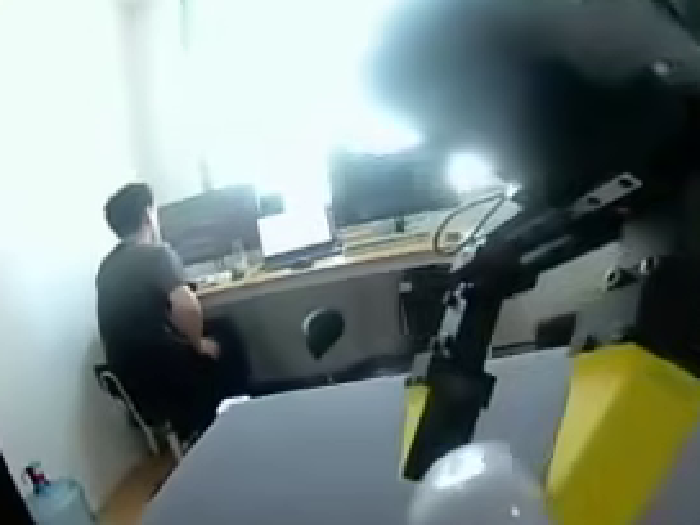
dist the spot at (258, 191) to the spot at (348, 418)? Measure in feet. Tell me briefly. Roughly 7.0 ft in a straight line.
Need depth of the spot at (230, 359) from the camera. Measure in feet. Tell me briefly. Roughly 7.0 ft from the viewpoint.
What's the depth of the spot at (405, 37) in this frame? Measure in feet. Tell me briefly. That's 0.5 ft.
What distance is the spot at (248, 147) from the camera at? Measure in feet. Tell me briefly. Depth: 9.4 ft.
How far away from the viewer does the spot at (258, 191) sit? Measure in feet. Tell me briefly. Somewhere near 8.4 ft.
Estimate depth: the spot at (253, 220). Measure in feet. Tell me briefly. Roughly 8.4 ft from the viewpoint.
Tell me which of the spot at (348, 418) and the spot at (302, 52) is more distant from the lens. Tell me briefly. Looks like the spot at (302, 52).
